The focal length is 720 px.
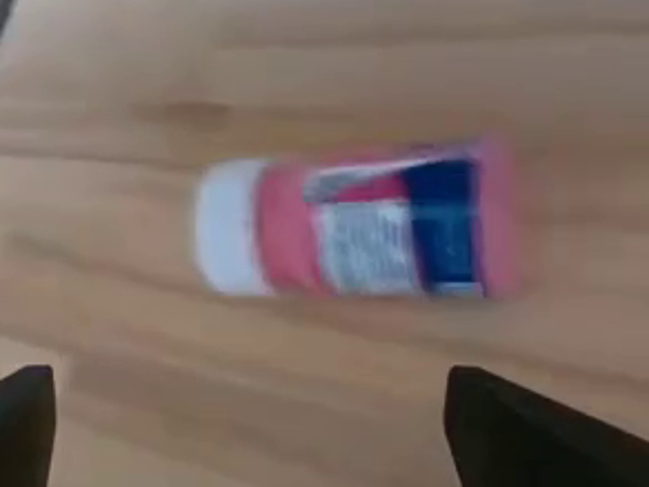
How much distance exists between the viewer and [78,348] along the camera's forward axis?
0.779 ft

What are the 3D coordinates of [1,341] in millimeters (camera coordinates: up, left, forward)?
(-36, 119, 250)

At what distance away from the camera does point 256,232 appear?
19.4cm

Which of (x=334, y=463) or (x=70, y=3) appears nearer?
(x=334, y=463)

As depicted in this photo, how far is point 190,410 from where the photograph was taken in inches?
8.53

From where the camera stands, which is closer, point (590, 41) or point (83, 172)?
point (590, 41)

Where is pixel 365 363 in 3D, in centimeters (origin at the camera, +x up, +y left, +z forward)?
(-3.3, -1.0, 20.6)

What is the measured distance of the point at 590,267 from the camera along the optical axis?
19.8 cm

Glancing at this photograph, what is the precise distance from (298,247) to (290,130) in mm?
64

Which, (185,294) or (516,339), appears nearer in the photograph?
(516,339)

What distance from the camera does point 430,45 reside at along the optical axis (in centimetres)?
23.6

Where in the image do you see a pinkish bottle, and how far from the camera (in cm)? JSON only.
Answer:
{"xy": [361, 230], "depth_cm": 18.4}

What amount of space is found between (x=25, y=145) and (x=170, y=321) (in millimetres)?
109

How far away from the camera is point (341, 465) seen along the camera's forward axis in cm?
19.8

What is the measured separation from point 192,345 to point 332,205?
71 millimetres

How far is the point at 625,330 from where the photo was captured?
19.0 cm

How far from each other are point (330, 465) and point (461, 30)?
0.447 ft

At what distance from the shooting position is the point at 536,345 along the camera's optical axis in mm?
195
